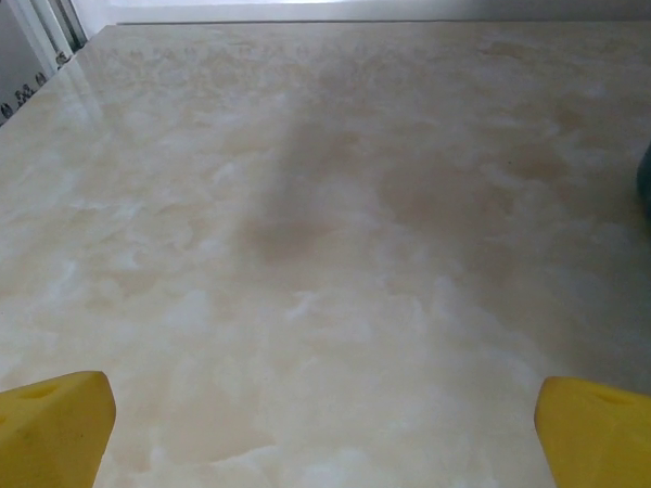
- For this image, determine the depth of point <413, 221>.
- 0.217 m
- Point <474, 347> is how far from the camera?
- 0.170 m
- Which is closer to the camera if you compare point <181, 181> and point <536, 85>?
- point <181, 181>
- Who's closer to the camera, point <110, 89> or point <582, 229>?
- point <582, 229>
